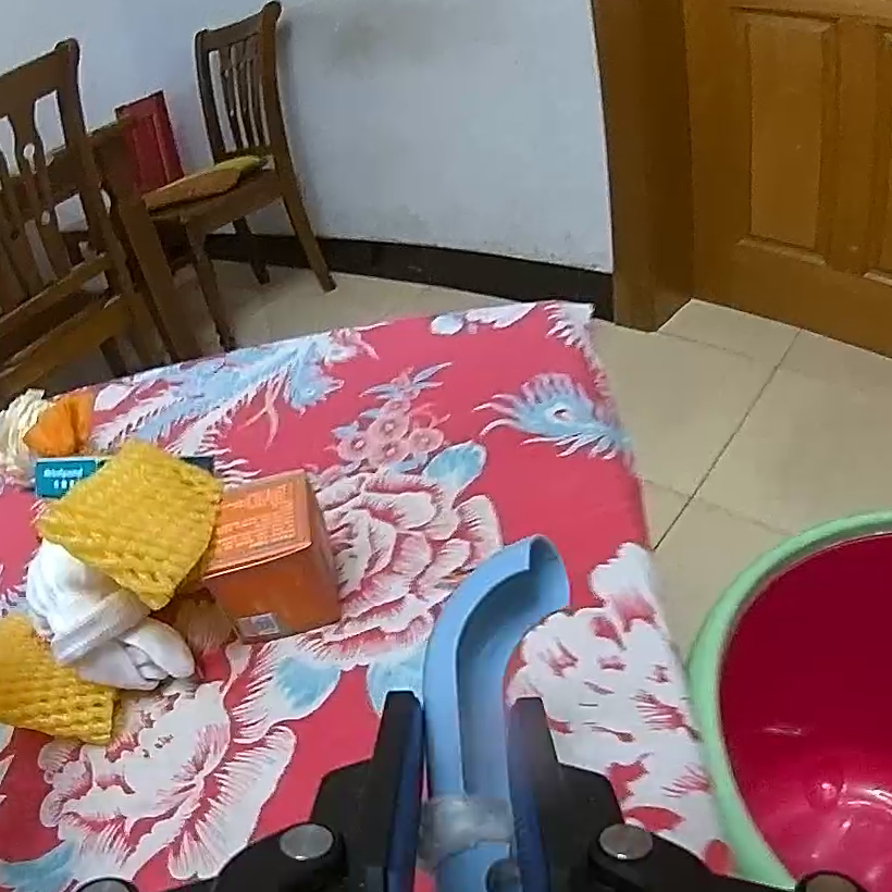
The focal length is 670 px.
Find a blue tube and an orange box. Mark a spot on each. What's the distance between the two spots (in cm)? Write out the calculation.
Blue tube: pixel (515, 591), depth ≈ 13.3 cm
Orange box: pixel (267, 575), depth ≈ 24.3 cm
Offset across the image ≈ 8.4 cm
Depth offset = 24.3 - 13.3 = 11.0 cm
Total distance = √(offset across the image² + depth offset²) = √(8.4² + 11.0²) = 13.8 cm
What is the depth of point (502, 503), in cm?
30.8
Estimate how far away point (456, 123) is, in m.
1.40
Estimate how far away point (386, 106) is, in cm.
146.2
